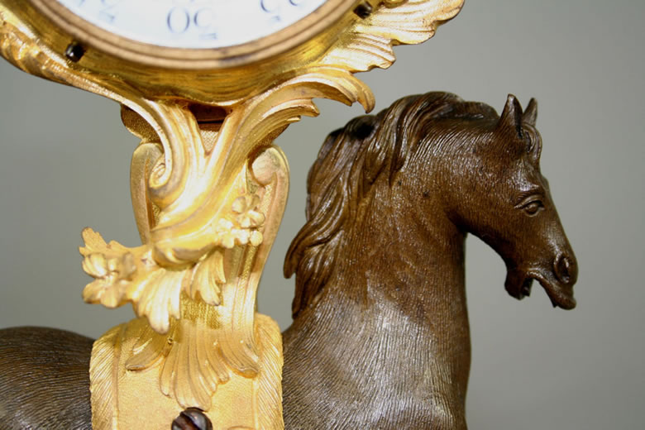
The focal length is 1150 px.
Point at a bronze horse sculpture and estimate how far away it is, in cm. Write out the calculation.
Pixel: (412, 259)
Edge pixels: (325, 427), (508, 97)
Span in pixels = sqrt((508 - 325)**2 + (427 - 97)**2) = 377 px
Actual span ~ 9.5 cm
Depth = focal length * actual span / span in pixels = 1150 * 9.5 / 377 = 29.0 cm
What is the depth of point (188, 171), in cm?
26.6
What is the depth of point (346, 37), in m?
0.273
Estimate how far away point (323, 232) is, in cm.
29.6
